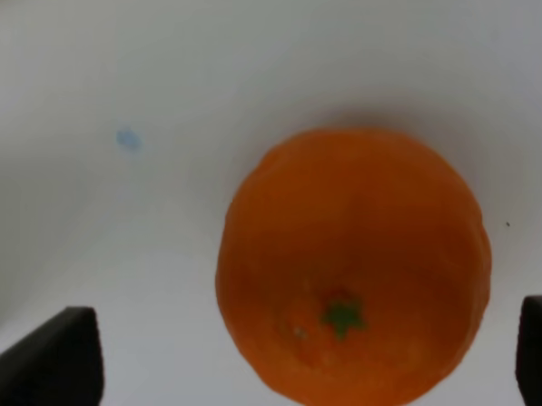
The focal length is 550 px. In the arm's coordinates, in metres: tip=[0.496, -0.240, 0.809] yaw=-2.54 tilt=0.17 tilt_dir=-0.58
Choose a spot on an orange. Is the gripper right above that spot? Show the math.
Orange: at (355, 262)
Where the gripper would land: (304, 301)
Offset right in the picture ≈ 0.012 m
Offset up in the picture ≈ 0.010 m
Picture right, in the arm's axes = (cos(yaw), sin(yaw)) = (cos(-2.54), sin(-2.54)) = (-0.824, -0.566)
Picture up, in the arm's axes = (-sin(yaw), cos(yaw)) = (0.566, -0.824)
Move = offset right · picture right + offset up · picture up = 0.012 · (-0.824, -0.566) + 0.010 · (0.566, -0.824) = (-0.004, -0.015) m
New position = tip + move = (0.496, -0.240) + (-0.004, -0.015) = (0.492, -0.255) m
Length of the move = √((-0.004)² + (-0.015)²) = 0.016 m
Lined up (within 0.02 m)? 0.016 < 0.02, so yes
